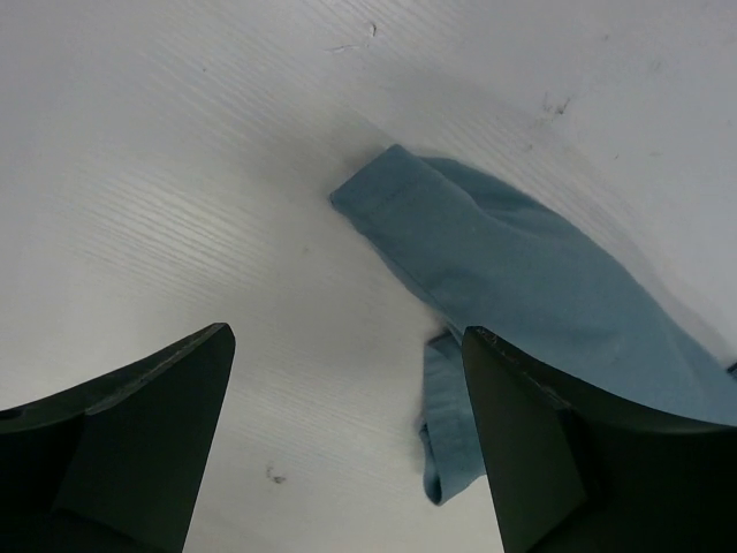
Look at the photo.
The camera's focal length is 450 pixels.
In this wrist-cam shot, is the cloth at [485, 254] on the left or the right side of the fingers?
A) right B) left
A
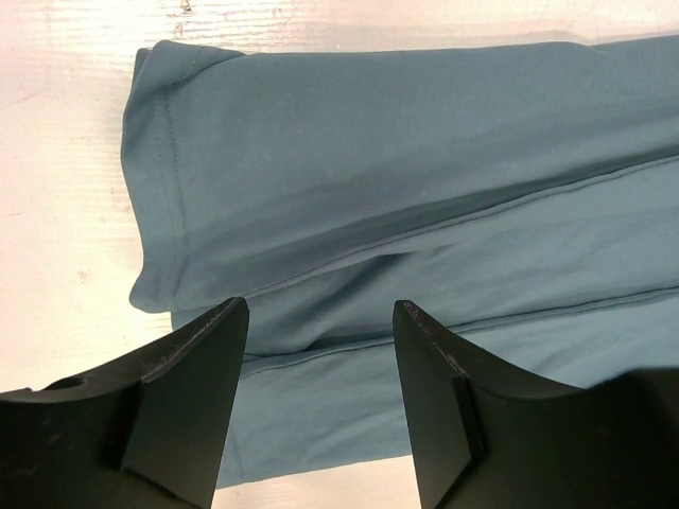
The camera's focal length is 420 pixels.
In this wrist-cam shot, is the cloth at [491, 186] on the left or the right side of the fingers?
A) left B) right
B
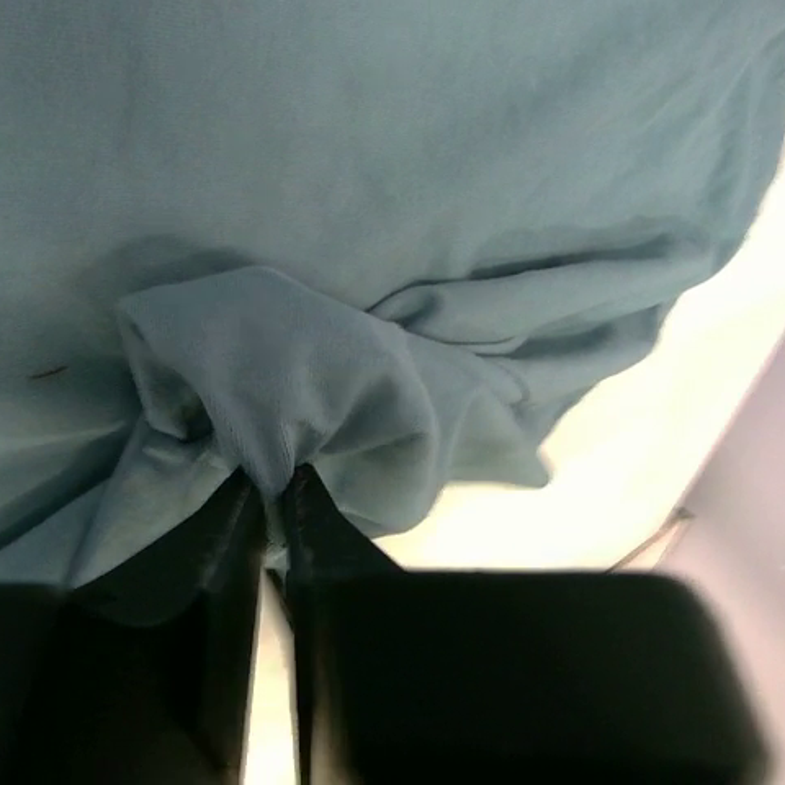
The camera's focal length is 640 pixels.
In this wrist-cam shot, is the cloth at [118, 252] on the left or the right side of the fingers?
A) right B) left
B
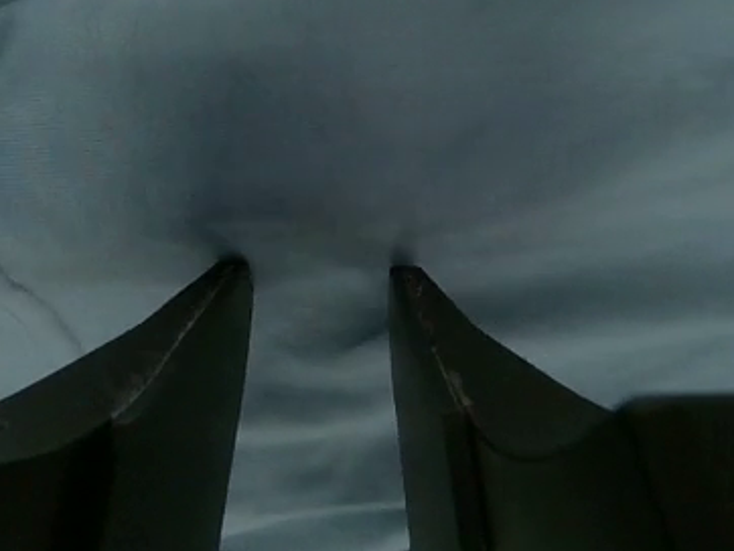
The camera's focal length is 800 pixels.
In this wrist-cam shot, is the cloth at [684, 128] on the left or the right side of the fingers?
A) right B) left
A
